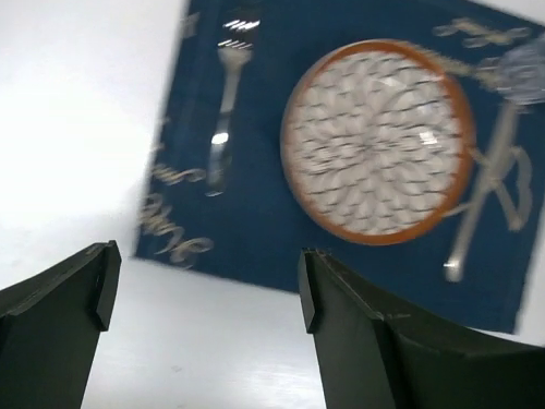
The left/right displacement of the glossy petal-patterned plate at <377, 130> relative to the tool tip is 17cm to the right.
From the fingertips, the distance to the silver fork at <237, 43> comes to 34cm.
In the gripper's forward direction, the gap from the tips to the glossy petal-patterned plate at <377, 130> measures 28cm.
